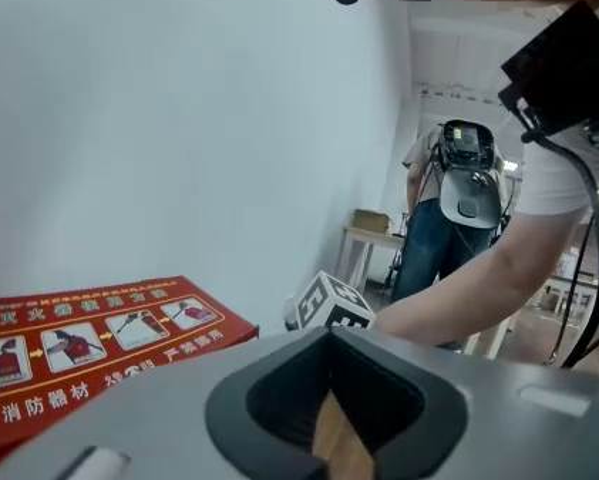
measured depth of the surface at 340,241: 45.8 inches
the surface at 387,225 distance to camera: 46.2 inches
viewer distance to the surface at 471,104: 72.1 inches
